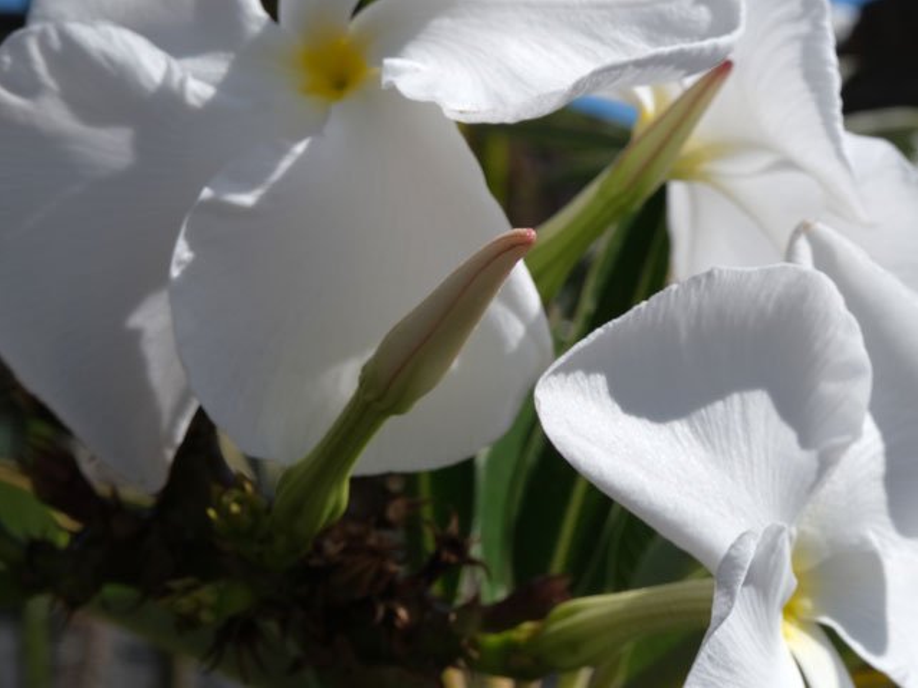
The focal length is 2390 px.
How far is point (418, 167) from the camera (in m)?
0.272
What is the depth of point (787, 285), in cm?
26.3
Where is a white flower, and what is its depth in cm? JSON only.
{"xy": [260, 160], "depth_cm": 26.7}
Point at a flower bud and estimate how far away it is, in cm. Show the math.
Pixel: (387, 392)
Opposite edges: (263, 555), (515, 230)
Span in the image = √((515 - 263)² + (555 - 230)²) = 411 px
True span ≈ 4.4 cm
Distance from the camera = focal length · true span / span in the image = 2390 · 4.4 / 411 = 25.6 cm
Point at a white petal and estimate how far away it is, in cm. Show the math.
Pixel: (78, 223)
Opposite edges: (58, 23), (117, 471)
Span in the image = √((117 - 58)² + (471 - 23)²) = 452 px
True span ≈ 5.1 cm
Distance from the camera = focal length · true span / span in the image = 2390 · 5.1 / 452 = 27.0 cm
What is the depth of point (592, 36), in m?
0.280
